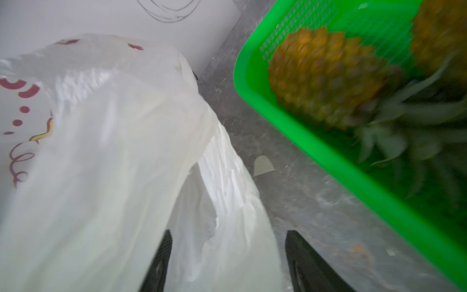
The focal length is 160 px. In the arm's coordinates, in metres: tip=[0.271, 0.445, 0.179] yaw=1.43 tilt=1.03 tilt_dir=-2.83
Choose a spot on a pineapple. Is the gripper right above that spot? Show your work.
Pineapple: pixel (328, 74)
Spot straight below the gripper: (303, 230)
Gap right in the picture ≈ 0.071 m
Gap up in the picture ≈ 0.135 m
Picture right, in the arm's axes = (cos(yaw), sin(yaw)) = (cos(1.43), sin(1.43)) = (0.140, 0.990)
Picture up, in the arm's axes = (-sin(yaw), cos(yaw)) = (-0.990, 0.140)
Move = gap right * picture right + gap up * picture up = 0.071 * (0.140, 0.990) + 0.135 * (-0.990, 0.140) = (-0.124, 0.089) m
Goal = tip + move = (0.271, 0.445) + (-0.124, 0.089) = (0.147, 0.534) m
Length of the move = sqrt((-0.124)^2 + 0.089^2) = 0.153 m
Lined up (within 0.02 m)? 0.153 >= 0.02, so no
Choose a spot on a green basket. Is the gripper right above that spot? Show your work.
Green basket: pixel (377, 20)
Spot straight below the gripper: (303, 230)
Gap right in the picture ≈ 0.149 m
Gap up in the picture ≈ 0.260 m
Picture right, in the arm's axes = (cos(yaw), sin(yaw)) = (cos(1.43), sin(1.43)) = (0.140, 0.990)
Picture up, in the arm's axes = (-sin(yaw), cos(yaw)) = (-0.990, 0.140)
Move = gap right * picture right + gap up * picture up = 0.149 * (0.140, 0.990) + 0.260 * (-0.990, 0.140) = (-0.237, 0.184) m
Goal = tip + move = (0.271, 0.445) + (-0.237, 0.184) = (0.034, 0.629) m
Length of the move = sqrt((-0.237)^2 + 0.184^2) = 0.300 m
Lined up (within 0.02 m)? 0.300 >= 0.02, so no
